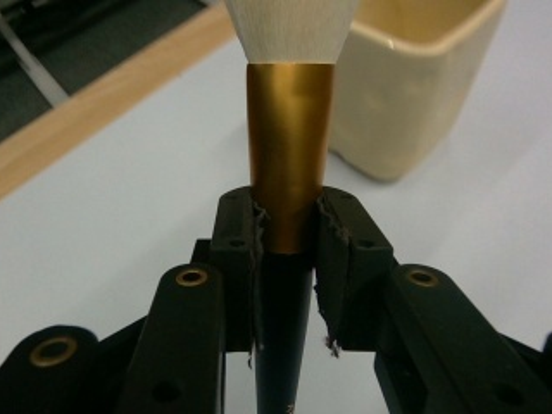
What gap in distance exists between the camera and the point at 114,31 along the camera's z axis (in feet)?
5.154

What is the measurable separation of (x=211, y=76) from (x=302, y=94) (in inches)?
12.02

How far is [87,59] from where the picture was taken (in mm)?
1488

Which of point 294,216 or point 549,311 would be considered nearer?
point 294,216

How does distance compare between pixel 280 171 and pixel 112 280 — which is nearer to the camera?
pixel 280 171

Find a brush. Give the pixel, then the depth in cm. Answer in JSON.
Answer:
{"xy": [287, 156], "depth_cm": 8.0}

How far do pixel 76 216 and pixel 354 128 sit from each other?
0.217 m

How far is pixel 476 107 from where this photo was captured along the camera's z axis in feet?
1.001

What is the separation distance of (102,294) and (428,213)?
0.745 ft

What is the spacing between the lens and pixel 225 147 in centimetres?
30.6

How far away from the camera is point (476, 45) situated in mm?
203

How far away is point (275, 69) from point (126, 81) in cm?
37.8

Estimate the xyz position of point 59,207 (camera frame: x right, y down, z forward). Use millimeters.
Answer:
(-174, 1, 288)

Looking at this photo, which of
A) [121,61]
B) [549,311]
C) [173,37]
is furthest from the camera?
[121,61]

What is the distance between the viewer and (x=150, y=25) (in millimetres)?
1570

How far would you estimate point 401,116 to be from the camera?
0.214 meters

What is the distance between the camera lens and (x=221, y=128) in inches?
12.53

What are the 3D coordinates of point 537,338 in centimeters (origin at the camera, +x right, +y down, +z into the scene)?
(14.2, 7.2, 21.3)
